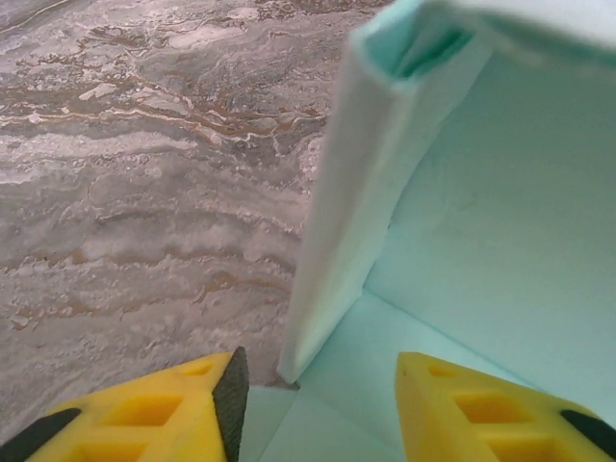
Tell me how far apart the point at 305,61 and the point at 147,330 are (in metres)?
0.150

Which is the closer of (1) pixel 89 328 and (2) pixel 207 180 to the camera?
(1) pixel 89 328

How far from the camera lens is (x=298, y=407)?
112mm

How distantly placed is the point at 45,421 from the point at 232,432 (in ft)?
0.120

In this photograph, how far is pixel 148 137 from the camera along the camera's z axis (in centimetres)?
16.2

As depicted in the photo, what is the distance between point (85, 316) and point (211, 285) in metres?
0.041

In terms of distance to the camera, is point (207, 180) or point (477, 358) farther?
point (207, 180)

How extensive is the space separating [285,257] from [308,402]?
0.162 feet

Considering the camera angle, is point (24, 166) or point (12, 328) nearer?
point (12, 328)

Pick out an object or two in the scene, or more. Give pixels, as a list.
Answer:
- folded-over side wall (333, 231)

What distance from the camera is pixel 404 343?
124 millimetres

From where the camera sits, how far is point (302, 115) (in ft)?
0.574

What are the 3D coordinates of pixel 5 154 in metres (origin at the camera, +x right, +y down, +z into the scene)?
(-0.125, -0.031, 0.152)

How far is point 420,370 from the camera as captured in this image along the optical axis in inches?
3.05

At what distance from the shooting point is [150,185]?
149mm

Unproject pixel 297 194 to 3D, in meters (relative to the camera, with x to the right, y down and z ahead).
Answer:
(-0.006, -0.015, 0.152)

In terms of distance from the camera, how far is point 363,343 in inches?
4.85

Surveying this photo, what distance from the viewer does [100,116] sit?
16.6cm
